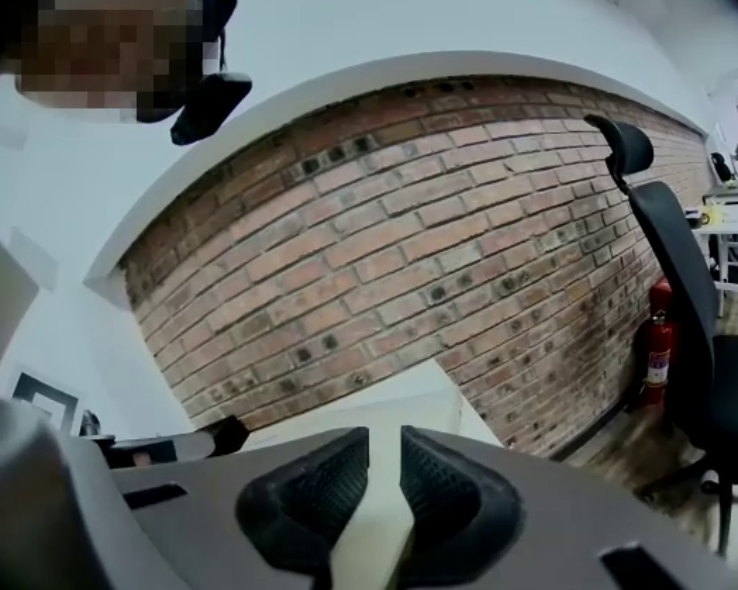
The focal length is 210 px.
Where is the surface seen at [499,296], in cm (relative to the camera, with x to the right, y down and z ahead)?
(36.5, -0.2, 53.9)

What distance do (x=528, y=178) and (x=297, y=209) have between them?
0.676 meters

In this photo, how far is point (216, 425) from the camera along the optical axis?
50.7cm

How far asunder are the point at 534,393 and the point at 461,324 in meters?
0.402

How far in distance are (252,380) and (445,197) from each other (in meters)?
0.744

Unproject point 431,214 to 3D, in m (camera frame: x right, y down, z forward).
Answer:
(0.159, -0.210, 0.526)

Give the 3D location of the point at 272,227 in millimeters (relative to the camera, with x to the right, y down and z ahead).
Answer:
(-251, -179, 528)

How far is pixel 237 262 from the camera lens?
53.3 cm

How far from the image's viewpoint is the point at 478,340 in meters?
0.547

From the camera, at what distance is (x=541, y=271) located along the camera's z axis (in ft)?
1.751

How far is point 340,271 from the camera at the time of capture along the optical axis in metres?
0.536

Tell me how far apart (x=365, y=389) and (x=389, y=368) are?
0.091 meters

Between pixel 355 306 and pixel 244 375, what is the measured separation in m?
0.392

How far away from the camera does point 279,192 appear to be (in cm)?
52.1

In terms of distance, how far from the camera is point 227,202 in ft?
1.712

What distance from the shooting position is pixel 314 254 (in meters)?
0.535

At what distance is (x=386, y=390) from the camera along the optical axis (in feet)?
1.655

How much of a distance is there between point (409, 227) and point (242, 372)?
2.026 ft
